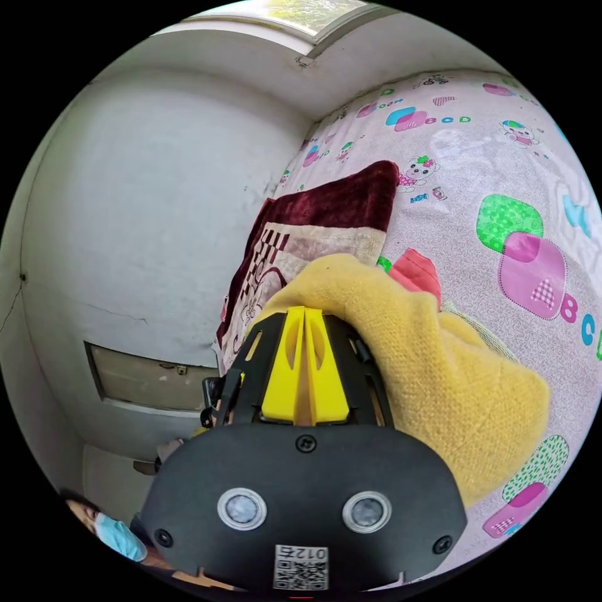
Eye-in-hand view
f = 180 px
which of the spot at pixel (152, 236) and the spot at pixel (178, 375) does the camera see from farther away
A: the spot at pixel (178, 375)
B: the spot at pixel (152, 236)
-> A
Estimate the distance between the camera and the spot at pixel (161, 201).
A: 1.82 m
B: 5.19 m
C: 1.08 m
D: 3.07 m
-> C
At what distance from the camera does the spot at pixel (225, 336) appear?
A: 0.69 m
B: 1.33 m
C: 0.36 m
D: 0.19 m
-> B
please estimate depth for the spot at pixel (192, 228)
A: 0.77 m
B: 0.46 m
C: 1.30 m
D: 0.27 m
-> C
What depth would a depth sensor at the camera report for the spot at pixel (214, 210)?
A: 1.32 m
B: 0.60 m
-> A
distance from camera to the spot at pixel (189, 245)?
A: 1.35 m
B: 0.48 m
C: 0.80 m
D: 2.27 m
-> A
